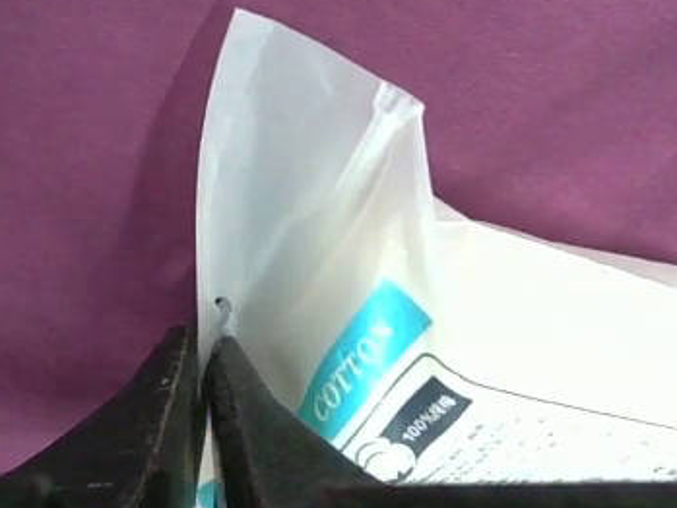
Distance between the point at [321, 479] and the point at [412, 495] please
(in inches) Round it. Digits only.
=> 2
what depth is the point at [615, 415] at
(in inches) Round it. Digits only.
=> 6
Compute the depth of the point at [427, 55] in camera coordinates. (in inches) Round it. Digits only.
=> 5
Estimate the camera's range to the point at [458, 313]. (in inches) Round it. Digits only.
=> 5
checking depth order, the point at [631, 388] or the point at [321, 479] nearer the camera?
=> point at [321, 479]
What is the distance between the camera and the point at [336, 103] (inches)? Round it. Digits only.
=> 5
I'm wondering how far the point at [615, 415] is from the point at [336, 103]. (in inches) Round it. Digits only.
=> 3
